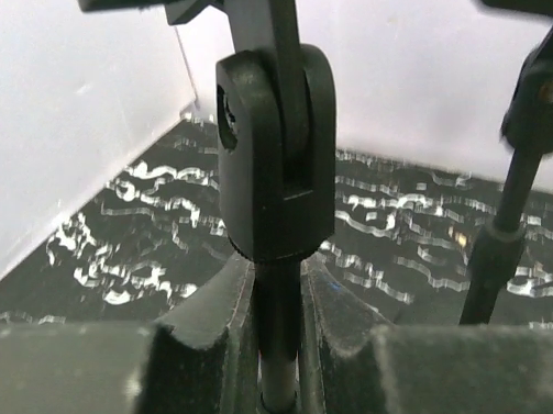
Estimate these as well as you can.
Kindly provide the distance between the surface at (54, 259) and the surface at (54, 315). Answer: 75 millimetres
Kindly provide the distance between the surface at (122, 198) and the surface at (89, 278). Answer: 116 millimetres
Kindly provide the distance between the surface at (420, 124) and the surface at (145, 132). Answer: 356 millimetres
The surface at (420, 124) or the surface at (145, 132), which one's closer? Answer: the surface at (420, 124)
